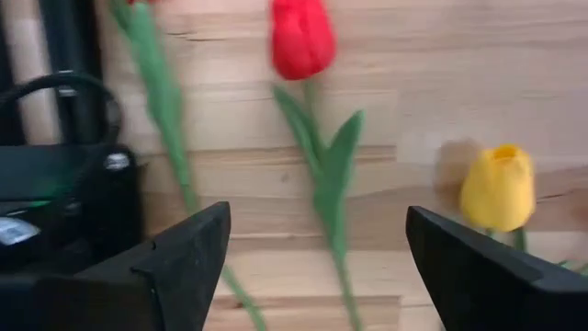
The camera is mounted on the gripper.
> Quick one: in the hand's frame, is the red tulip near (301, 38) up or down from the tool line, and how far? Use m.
0.065 up
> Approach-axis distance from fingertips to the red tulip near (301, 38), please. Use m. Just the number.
0.058
